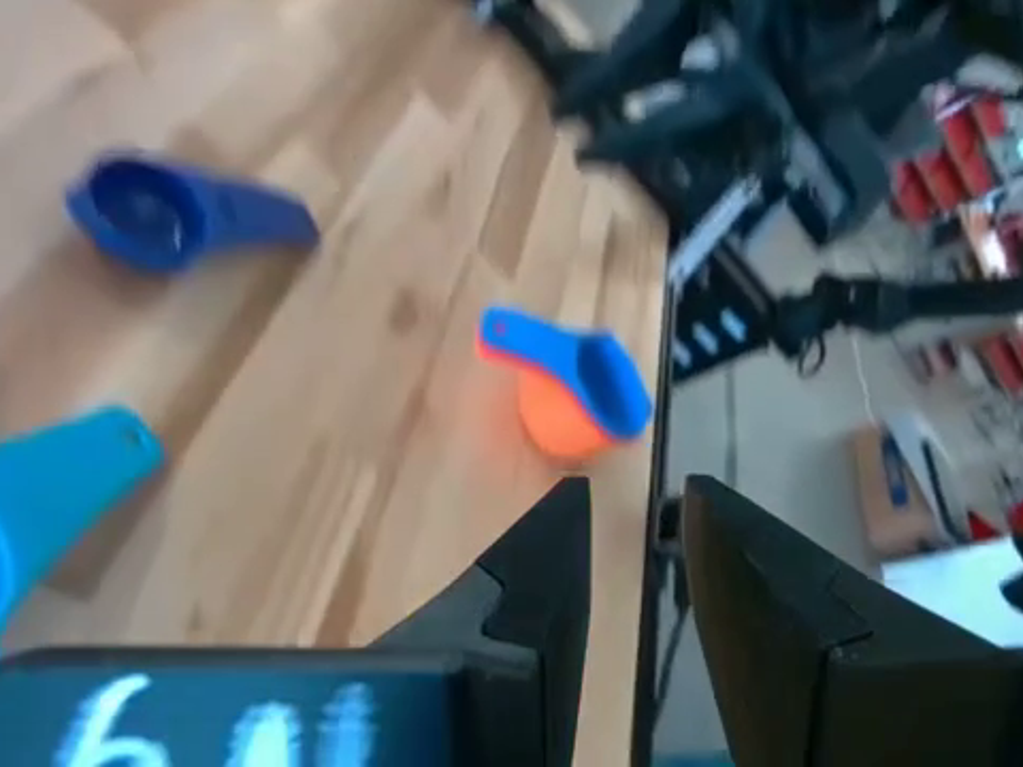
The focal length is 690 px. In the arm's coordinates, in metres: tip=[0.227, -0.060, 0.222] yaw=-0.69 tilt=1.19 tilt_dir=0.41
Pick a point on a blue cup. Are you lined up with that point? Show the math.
Blue cup: pixel (163, 211)
Where the gripper would land if it went straight down: (97, 711)
Error right in the image ≈ -0.054 m (measured parallel to the ground, though from here the point appears right of the landing spot)
Error up in the image ≈ 0.208 m
Image right, in the arm's axes = (cos(yaw), sin(yaw)) = (cos(-0.69), sin(-0.69)) = (0.771, -0.637)
Image up, in the arm's axes = (-sin(yaw), cos(yaw)) = (0.637, 0.771)
Move = error right × image right + error up × image up = -0.054 × (0.771, -0.637) + 0.208 × (0.637, 0.771) = (0.091, 0.195) m
New position = tip + move = (0.227, -0.060) + (0.091, 0.195) = (0.318, 0.135) m
Distance to move = √(0.091² + 0.195²) = 0.215 m
Lined up (within 0.02 m)? 0.215 ≥ 0.02, so no
